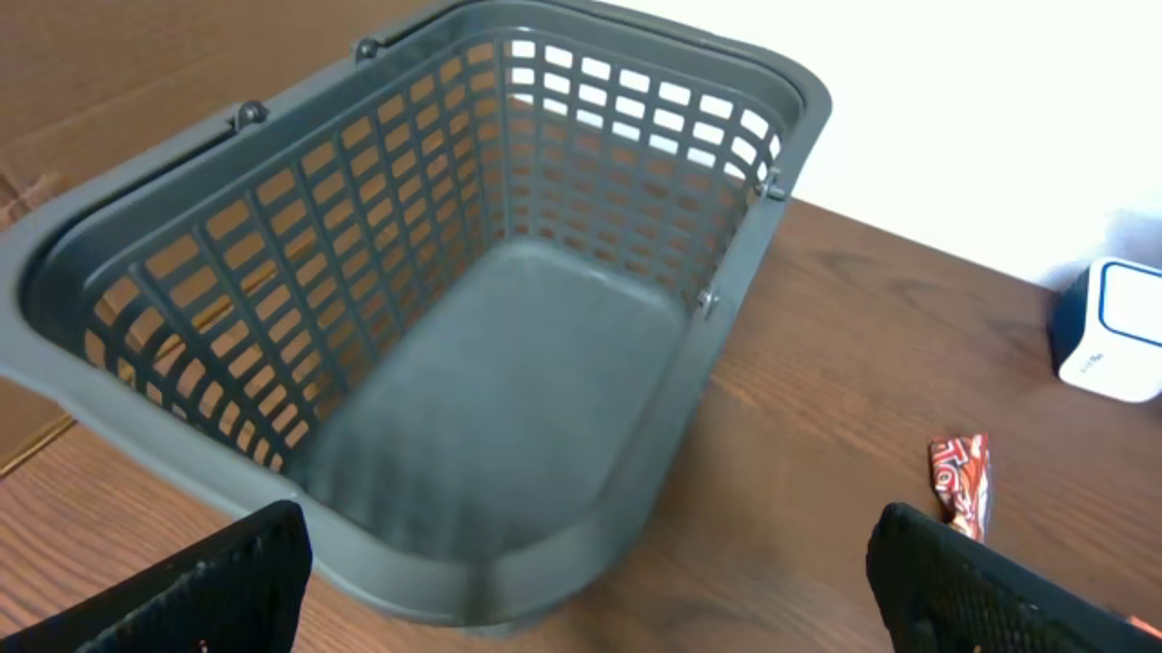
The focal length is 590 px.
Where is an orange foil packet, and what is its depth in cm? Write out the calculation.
Pixel: (957, 454)
Opposite edges: (935, 490), (990, 487)
Span in pixels = √((990 − 935)² + (490 − 487)²) = 55 px
Actual span ≈ 4.4 cm
Distance from the camera = focal length × actual span ÷ span in pixels = 590 × 4.4 ÷ 55 = 47.2 cm
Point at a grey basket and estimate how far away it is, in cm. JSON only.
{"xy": [376, 305], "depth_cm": 49.5}
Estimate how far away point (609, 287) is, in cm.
61.7
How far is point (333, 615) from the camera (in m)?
0.418
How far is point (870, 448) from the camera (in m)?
0.533
